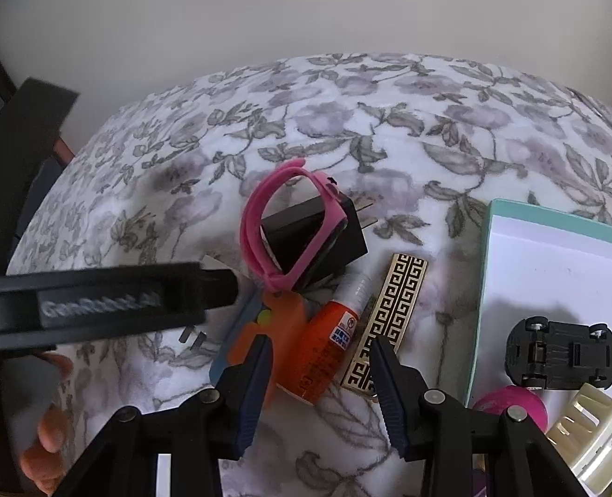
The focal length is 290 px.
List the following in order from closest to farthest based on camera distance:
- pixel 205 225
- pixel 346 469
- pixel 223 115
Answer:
pixel 346 469
pixel 205 225
pixel 223 115

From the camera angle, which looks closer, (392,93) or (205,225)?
(205,225)

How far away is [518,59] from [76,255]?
26.04 inches

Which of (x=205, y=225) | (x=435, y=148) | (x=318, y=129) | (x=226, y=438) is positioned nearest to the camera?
(x=226, y=438)

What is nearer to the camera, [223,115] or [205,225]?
[205,225]

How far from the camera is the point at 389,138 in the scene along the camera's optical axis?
229 millimetres

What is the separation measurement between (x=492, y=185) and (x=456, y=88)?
0.527ft

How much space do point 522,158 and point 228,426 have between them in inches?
10.40

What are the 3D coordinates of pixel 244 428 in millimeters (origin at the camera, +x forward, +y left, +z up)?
(67, 18, -49)

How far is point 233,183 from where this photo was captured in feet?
0.835

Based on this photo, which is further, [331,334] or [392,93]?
[392,93]

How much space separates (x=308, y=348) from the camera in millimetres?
138

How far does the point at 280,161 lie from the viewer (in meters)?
0.252

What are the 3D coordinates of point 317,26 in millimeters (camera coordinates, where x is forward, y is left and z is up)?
(356, -14, 356)

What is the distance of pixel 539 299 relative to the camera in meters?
0.127

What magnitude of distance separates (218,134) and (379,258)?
25.2 cm

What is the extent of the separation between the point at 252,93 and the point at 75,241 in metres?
0.326

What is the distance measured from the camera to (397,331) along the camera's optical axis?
13.5 centimetres

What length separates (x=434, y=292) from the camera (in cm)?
15.3

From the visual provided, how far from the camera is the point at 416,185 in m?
0.196

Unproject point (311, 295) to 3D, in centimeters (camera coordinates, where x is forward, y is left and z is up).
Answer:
(17.5, -0.3, -2.9)

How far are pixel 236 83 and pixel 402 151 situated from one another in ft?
1.083

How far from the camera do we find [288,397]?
0.145 meters
